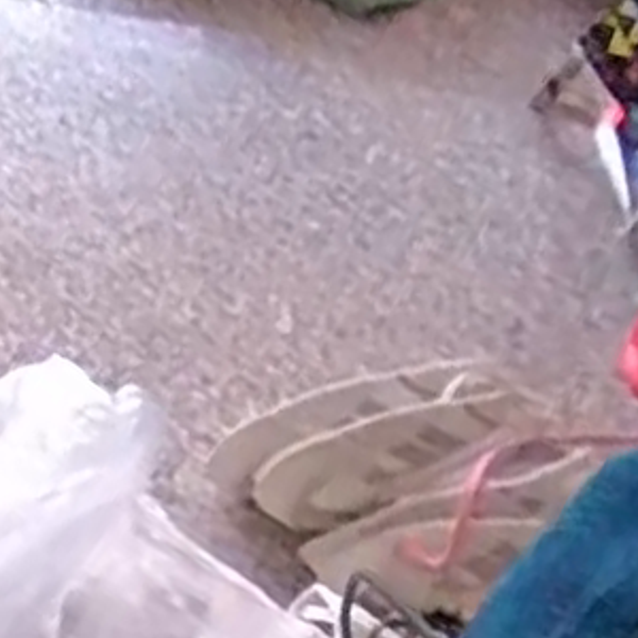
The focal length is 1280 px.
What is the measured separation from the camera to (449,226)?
4.076 feet

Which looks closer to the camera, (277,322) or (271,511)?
(271,511)

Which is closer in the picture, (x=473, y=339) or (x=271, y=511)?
(x=271, y=511)

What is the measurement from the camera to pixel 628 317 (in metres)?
1.220

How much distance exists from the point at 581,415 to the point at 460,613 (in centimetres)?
29.0

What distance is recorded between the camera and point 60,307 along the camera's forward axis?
1.084m

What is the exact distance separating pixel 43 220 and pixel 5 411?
1.557ft

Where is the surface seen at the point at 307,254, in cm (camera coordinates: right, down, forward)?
(-1.1, -5.9, 117.1)

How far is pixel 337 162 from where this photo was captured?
1.272 m

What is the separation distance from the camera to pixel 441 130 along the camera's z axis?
132.1 cm

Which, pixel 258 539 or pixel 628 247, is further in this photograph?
pixel 628 247

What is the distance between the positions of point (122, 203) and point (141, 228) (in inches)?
1.48

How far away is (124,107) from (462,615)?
61.7 cm

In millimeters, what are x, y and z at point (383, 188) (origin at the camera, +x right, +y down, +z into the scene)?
(63, -127, 1253)

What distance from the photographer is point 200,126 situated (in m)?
1.263

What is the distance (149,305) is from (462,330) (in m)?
0.277

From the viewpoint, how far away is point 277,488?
93.6 centimetres

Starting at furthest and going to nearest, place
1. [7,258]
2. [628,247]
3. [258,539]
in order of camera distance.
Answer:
[628,247]
[7,258]
[258,539]

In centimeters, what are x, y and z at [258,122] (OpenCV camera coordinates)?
(-6.0, -19.8, 128.2)

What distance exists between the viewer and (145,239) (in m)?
1.150

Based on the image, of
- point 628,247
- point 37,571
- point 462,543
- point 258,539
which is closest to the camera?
point 37,571

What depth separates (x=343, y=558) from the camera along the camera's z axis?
0.894m

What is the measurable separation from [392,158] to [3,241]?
0.404 meters
